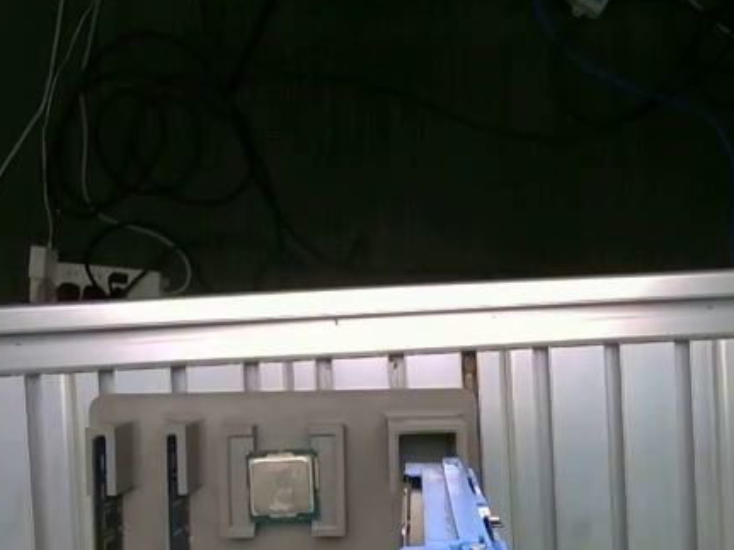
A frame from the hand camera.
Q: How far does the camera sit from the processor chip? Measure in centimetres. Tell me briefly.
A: About 35.0cm.
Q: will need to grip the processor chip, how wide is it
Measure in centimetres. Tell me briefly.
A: Maybe 3.4cm.
